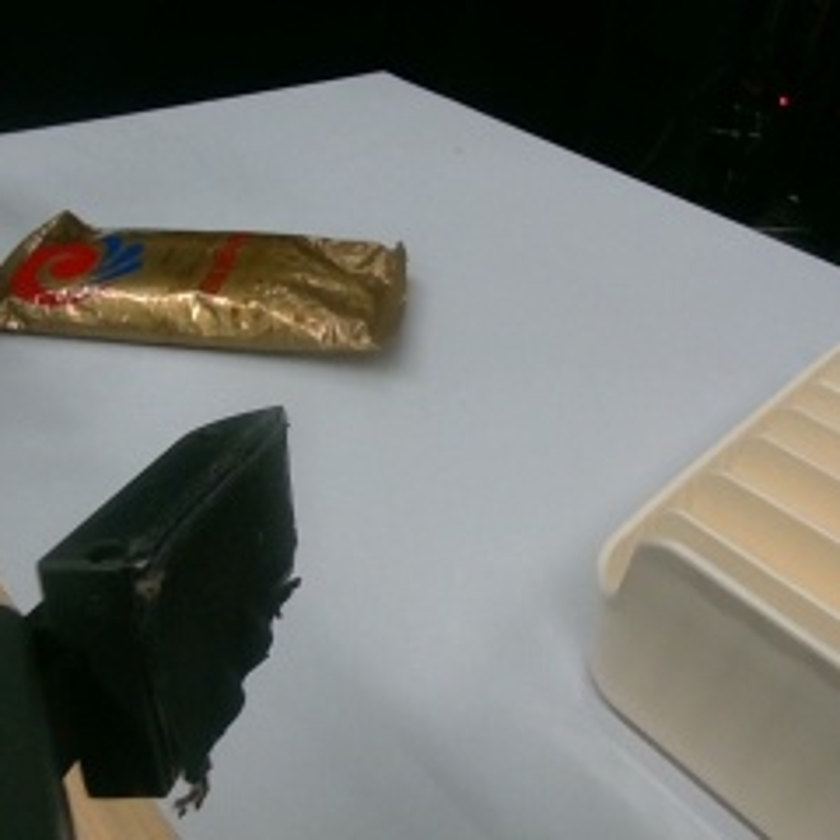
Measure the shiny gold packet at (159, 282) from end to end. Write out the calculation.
Actual size ≈ 19.4 cm
Edges: (1, 269), (405, 303)
Apparent size = √((405 − 1)² + (303 − 269)²) = 405 px
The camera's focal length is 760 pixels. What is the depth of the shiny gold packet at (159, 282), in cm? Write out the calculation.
Distance = focal length × actual size ÷ apparent size = 760 × 19.4 ÷ 405 = 36.4 cm
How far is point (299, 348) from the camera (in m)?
0.358
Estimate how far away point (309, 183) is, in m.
0.521
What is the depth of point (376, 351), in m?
0.379
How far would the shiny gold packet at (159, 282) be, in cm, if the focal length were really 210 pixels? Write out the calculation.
Distance = focal length × actual size ÷ apparent size = 210 × 19.4 ÷ 405 = 10.1 cm
